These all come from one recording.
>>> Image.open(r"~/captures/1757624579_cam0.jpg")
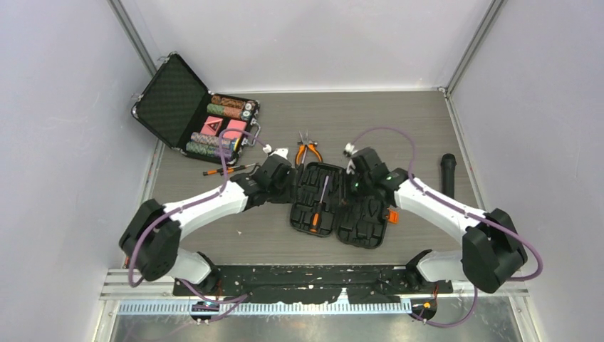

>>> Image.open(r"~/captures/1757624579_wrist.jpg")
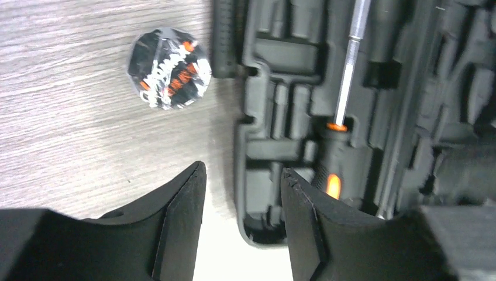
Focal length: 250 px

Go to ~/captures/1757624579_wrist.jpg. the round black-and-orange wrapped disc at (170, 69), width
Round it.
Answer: 5 cm.
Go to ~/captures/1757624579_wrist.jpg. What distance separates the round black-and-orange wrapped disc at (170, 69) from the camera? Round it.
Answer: 17 cm.
